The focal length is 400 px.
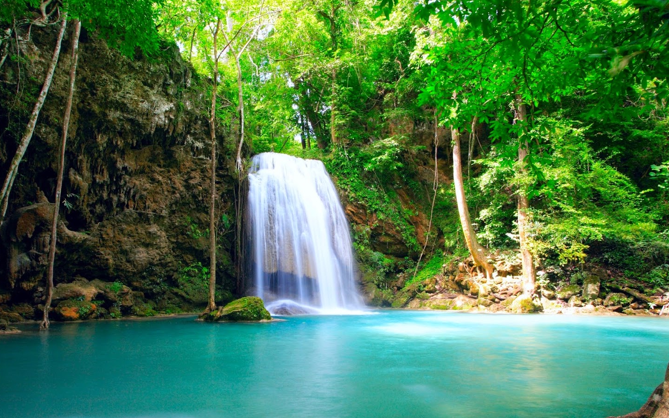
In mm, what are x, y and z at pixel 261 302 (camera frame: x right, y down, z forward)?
(-2026, 2612, 11256)

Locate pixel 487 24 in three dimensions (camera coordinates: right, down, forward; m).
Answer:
(0.79, -0.95, 2.07)

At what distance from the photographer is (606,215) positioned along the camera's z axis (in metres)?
13.2

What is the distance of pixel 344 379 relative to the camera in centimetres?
482

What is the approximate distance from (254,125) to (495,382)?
20.9 meters

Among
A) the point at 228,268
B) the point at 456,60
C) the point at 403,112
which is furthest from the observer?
the point at 403,112

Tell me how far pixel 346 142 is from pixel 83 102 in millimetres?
11754

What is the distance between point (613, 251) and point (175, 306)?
47.9 feet

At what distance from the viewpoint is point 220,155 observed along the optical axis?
15.0 m

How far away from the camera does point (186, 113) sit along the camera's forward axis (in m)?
13.6

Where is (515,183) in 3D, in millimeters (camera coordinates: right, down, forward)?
(6246, -868, 13800)

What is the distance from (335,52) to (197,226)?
11.0 m

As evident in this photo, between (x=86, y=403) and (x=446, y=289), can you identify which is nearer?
(x=86, y=403)

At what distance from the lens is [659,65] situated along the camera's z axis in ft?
5.70

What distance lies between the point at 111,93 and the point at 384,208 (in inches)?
450

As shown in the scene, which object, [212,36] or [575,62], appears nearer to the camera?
[575,62]

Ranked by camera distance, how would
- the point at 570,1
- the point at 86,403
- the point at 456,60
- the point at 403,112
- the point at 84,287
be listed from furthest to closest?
the point at 403,112 > the point at 84,287 > the point at 86,403 > the point at 456,60 > the point at 570,1

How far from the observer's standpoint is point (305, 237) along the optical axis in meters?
16.1

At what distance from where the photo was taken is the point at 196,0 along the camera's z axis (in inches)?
453

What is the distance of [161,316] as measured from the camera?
1219 centimetres

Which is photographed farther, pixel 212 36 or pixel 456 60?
pixel 212 36

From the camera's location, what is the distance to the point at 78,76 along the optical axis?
36.0 ft

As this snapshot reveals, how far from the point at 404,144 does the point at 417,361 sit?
14882mm
